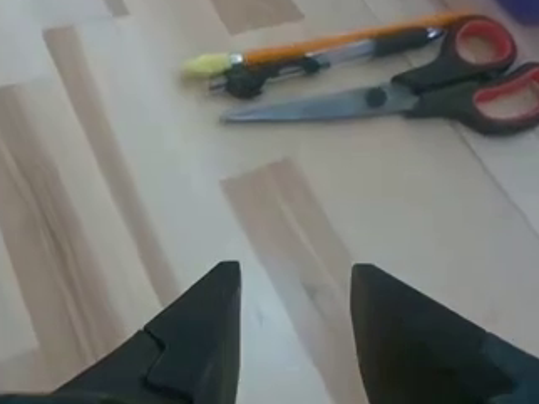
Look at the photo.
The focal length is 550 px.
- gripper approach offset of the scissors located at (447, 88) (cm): 19
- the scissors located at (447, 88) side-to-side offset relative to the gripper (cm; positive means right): 9
